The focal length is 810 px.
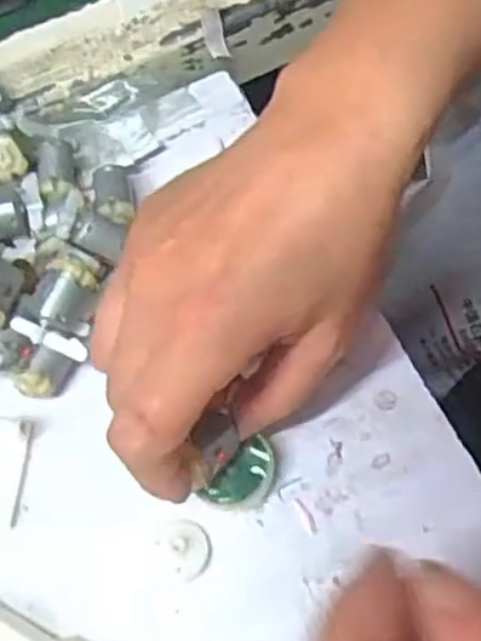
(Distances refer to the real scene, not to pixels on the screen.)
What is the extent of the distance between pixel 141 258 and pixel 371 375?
11.6 centimetres

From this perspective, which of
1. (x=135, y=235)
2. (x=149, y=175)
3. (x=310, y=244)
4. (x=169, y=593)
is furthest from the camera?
(x=149, y=175)

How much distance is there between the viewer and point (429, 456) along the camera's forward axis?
31.3cm

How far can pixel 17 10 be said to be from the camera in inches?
16.52

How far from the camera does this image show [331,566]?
0.300 meters

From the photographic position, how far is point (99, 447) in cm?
32.6

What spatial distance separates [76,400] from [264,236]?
0.130 metres

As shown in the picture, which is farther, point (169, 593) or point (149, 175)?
point (149, 175)

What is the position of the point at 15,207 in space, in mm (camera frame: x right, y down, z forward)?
(-92, -46, 343)

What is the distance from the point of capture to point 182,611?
0.976ft

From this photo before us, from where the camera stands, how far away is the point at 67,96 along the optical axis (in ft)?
1.263

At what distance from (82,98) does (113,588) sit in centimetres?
22.1

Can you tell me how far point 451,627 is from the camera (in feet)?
0.462

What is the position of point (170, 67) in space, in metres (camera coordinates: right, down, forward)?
(-0.033, -0.121, 0.392)

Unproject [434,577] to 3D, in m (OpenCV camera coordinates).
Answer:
(0.036, 0.048, 0.148)

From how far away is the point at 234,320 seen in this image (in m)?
0.238

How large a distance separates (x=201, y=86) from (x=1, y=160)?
0.103 metres

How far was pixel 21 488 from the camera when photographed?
32.3 centimetres

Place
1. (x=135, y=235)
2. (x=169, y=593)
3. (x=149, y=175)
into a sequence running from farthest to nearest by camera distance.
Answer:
(x=149, y=175), (x=169, y=593), (x=135, y=235)

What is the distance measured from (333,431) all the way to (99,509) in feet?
0.314

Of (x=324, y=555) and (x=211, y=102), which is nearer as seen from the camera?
(x=324, y=555)

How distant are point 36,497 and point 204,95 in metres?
0.201

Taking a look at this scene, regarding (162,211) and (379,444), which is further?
(379,444)
